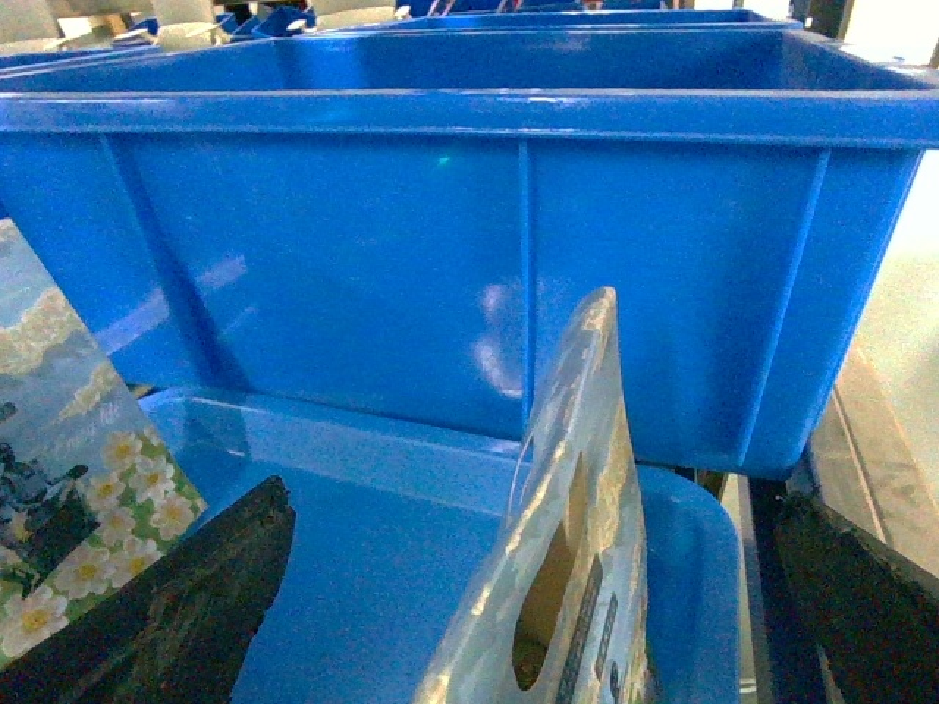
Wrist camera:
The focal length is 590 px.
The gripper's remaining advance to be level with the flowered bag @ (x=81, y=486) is 11.0 cm.
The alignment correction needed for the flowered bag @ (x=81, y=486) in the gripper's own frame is 17.9 cm left and 9.9 cm down.
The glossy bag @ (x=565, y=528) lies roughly 1.0 cm from the fingertips.
